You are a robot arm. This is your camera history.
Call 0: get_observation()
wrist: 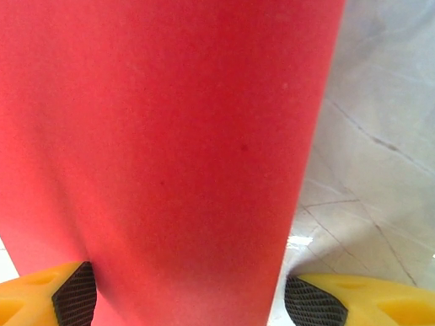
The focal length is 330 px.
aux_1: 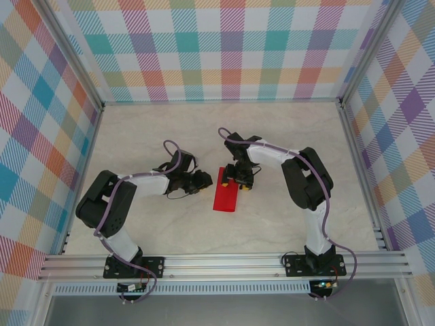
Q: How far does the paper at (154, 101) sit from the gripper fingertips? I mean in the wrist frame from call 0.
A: 5.6 cm
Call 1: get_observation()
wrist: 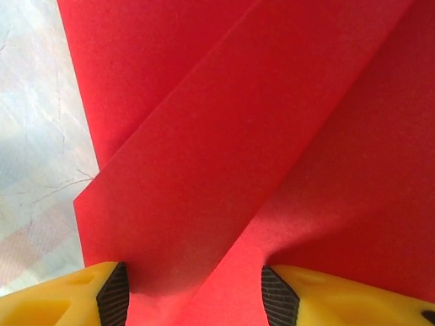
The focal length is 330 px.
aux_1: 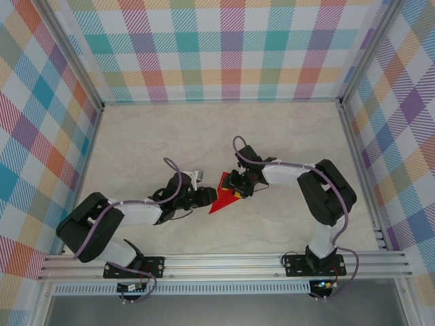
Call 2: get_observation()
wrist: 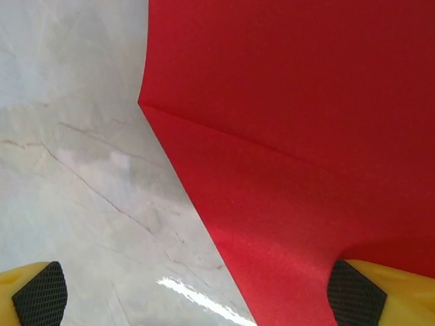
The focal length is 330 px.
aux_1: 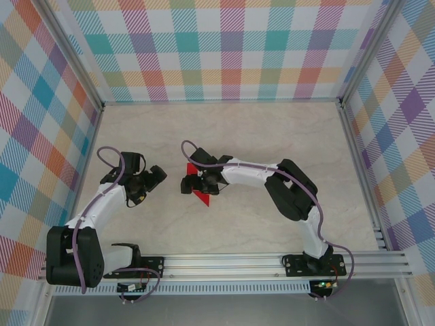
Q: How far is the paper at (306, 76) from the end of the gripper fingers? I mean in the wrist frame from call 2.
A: 6.1 cm
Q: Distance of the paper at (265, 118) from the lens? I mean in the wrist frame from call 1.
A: 6.5 cm
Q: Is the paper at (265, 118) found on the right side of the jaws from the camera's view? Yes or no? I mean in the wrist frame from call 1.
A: yes
